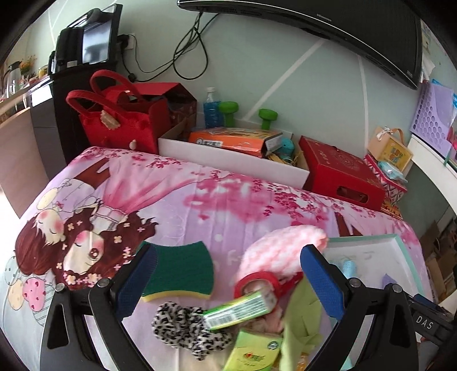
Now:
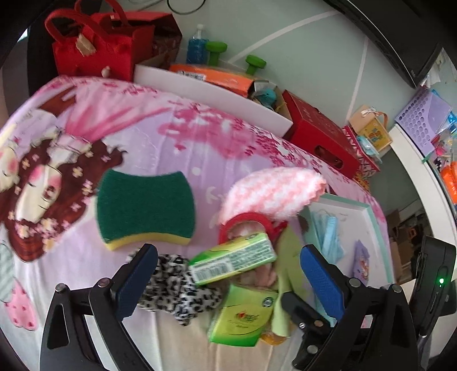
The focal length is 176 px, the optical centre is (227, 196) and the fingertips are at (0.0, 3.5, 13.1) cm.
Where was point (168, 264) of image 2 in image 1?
[191, 314]
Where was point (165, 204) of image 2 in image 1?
[189, 269]
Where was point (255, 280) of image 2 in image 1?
[266, 327]
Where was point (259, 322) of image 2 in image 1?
[266, 361]
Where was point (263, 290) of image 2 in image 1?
[269, 335]
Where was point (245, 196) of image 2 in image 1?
[255, 259]
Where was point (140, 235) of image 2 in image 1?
[169, 291]
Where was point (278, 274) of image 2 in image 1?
[285, 322]
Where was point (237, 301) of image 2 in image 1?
[245, 344]
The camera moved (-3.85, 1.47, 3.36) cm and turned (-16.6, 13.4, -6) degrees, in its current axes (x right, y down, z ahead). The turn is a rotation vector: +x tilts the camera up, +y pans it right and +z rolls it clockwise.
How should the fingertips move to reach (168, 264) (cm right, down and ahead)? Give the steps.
Match in image 1: (191, 314)
Lens distortion: too large to triangulate
Depth by eye: about 13.8 cm
Right of the camera: about -5.1 cm
Down from the camera: about 5.8 cm
From the fingertips = (right, down, depth) - fingertips = (-5.1, 5.8, 13.8) - (0.0, 3.5, 13.1) = (-5.1, 2.3, 0.7) cm
Would the fingertips close on that exact spot? no
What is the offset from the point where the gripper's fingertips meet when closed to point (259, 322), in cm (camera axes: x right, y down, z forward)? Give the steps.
Match in image 1: (266, 361)
Lens distortion: large, but it has little effect on this depth
With the camera's turn undone = (266, 361) rotated by (16.6, -13.4, 6) degrees = (209, 283)
Shift in x = 209 - 259 = -50 px
Pixels from centre = 209 - 227 = -18 px
Depth = (focal length * move right - pixels from centre * move ahead) / shift = (176 * (-3.85) - (-18) * 3.36) / (-50) = (-677.6 - (-60.48)) / (-50) = -617.12 / (-50) = 12.3 cm
Right of the camera: about 2.8 cm
Down from the camera: about 11.0 cm
From the fingertips = (right, down, depth) - fingertips = (2.8, 11.0, 12.3) - (0.0, 3.5, 13.1) = (2.8, 7.5, -0.8) cm
Would the fingertips close on that exact spot? no
